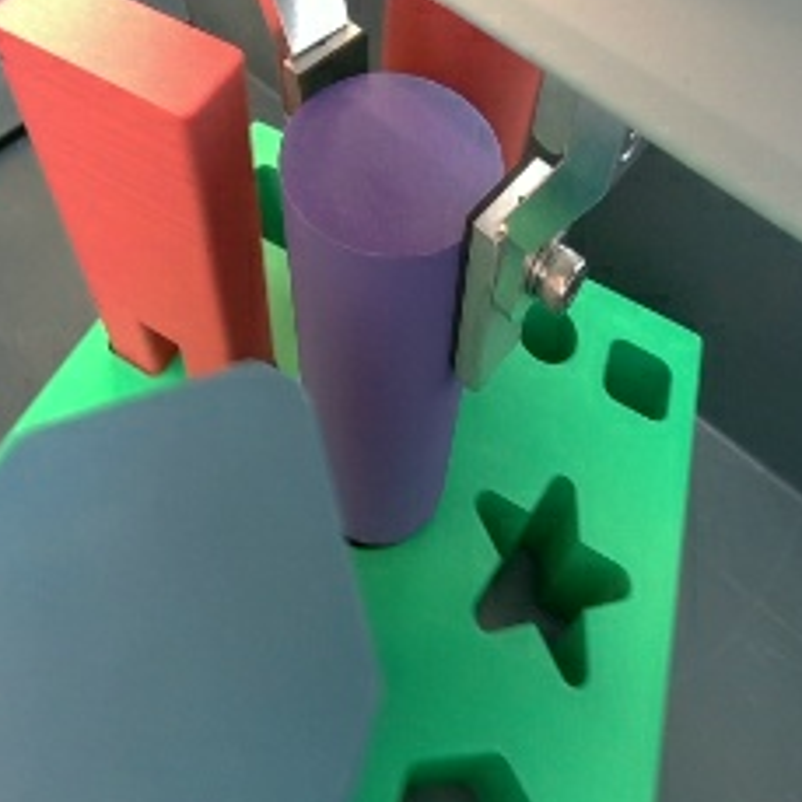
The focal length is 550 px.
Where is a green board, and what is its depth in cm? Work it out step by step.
Location: (523, 639)
Opposite edges: (394, 548), (677, 572)
Size in the image = sqrt((677 - 394)**2 + (572 - 548)**2) = 284 px
Actual size ~ 9.9 cm
Depth = focal length * actual size / size in the image = 550 * 9.9 / 284 = 19.2 cm
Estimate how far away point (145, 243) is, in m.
0.158
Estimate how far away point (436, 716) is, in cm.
16.4
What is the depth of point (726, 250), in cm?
24.7
